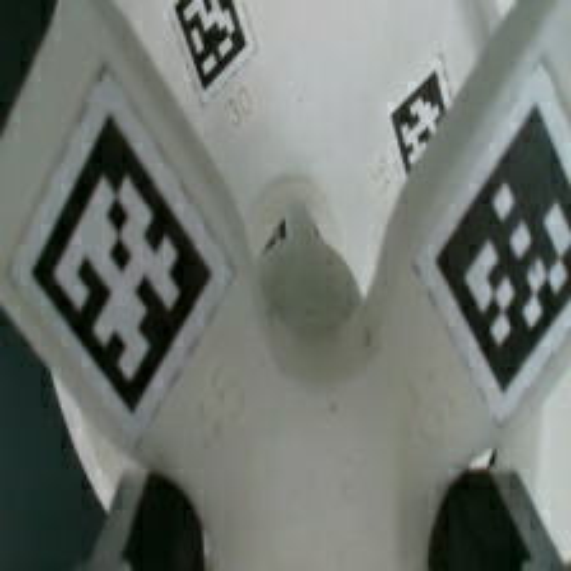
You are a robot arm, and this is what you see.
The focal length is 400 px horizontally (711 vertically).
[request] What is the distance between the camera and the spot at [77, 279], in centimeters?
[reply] 6.0 centimeters
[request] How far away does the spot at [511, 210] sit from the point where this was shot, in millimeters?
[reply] 61 millimeters
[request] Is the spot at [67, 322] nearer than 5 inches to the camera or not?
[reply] Yes
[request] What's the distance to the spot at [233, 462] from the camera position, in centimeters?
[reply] 7.0 centimeters
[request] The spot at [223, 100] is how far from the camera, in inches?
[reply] 6.1 inches
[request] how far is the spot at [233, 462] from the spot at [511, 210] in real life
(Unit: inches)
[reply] 2.0 inches
